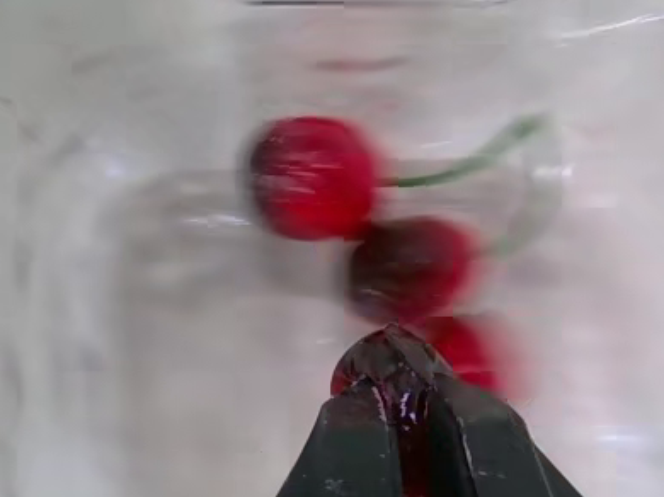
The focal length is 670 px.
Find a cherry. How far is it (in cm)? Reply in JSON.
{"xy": [312, 164], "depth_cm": 13.9}
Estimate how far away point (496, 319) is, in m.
0.161
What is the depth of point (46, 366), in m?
0.153
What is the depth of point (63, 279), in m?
0.153
